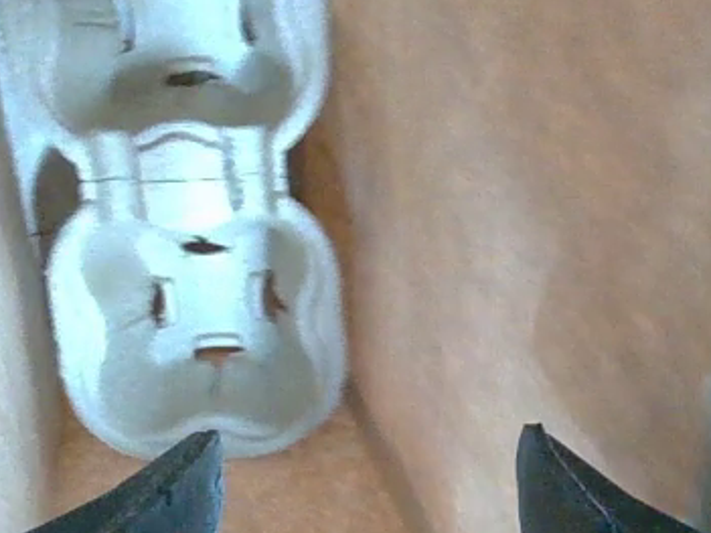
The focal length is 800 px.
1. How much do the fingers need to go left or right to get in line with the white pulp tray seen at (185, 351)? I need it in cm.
left by 7.8
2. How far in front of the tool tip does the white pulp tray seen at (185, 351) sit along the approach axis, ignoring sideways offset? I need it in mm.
126
